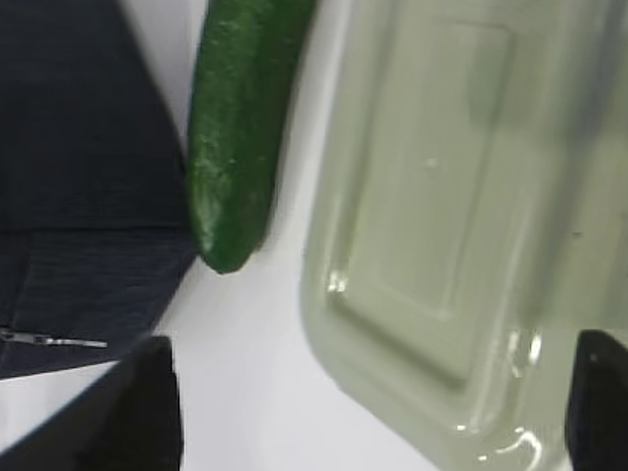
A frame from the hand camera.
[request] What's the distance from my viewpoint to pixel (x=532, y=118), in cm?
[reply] 15.7 centimetres.
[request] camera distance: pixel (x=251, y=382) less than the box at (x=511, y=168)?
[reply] no
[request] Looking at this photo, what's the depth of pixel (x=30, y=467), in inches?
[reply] 3.3 inches from the camera.
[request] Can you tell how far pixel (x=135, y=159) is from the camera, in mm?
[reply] It's 395 millimetres away.
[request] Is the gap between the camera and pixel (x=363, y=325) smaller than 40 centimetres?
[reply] yes
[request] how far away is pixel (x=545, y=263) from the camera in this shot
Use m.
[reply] Its depth is about 0.157 metres.
